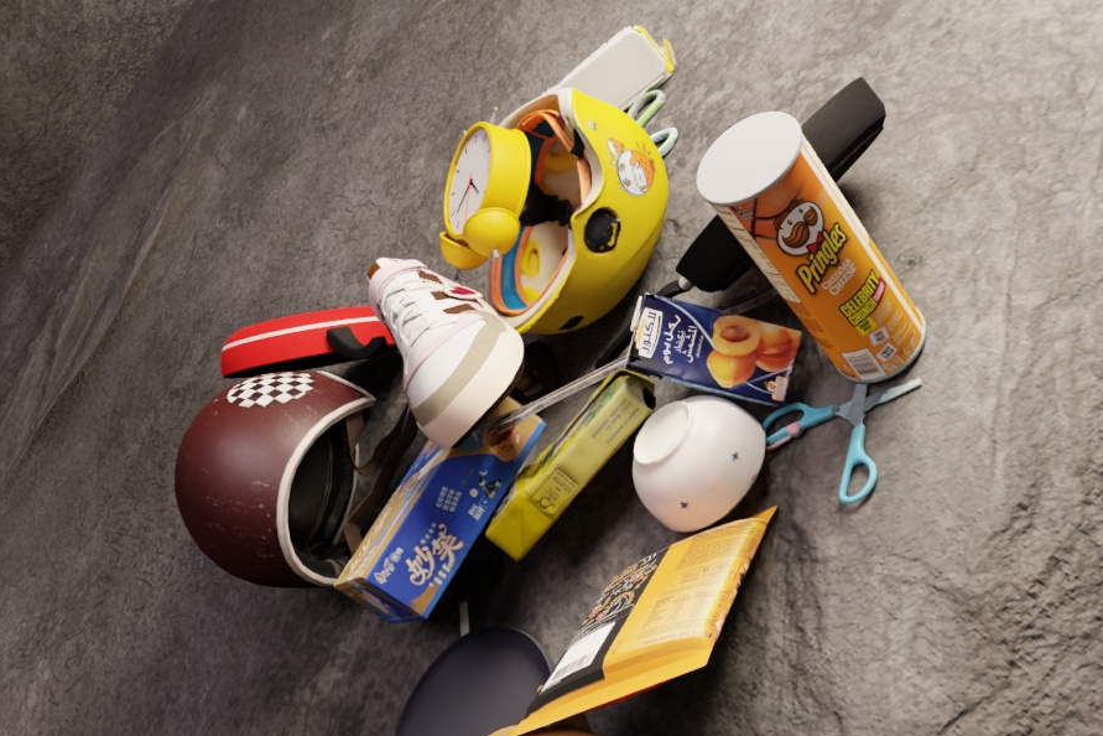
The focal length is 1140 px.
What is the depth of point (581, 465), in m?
0.956
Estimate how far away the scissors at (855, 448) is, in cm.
85.7
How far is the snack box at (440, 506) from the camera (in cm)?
102.4
